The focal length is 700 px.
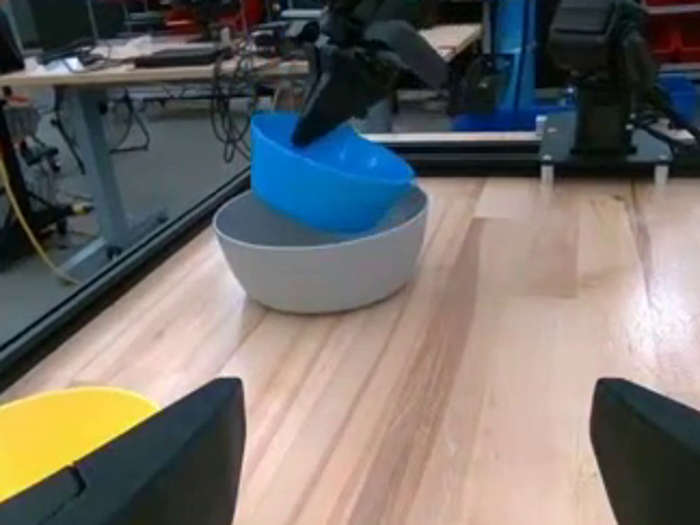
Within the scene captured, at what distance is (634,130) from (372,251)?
15.23 inches

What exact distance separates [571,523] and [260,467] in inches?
5.90

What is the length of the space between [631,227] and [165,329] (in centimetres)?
38.1

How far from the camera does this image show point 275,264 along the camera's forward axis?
46.7 centimetres

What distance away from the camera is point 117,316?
1.673 ft

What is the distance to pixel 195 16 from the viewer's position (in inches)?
105.30

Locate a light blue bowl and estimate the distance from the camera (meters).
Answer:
(327,173), 0.466 meters

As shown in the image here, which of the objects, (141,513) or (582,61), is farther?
(582,61)

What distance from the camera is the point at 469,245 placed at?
0.57m

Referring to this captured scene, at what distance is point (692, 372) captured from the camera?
0.39 metres

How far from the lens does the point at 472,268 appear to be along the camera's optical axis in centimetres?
53.2

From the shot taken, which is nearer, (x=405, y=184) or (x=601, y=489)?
(x=601, y=489)

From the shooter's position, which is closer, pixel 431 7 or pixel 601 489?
pixel 601 489

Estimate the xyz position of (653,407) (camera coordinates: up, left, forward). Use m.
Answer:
(-0.019, -0.040, 0.091)

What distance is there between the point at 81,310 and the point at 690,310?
0.42 meters

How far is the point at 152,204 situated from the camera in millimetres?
3237

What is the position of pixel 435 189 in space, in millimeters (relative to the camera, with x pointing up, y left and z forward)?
(73, -86, 706)

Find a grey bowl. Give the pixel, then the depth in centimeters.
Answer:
(320,260), 46.0 centimeters

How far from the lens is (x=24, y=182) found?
2854 mm
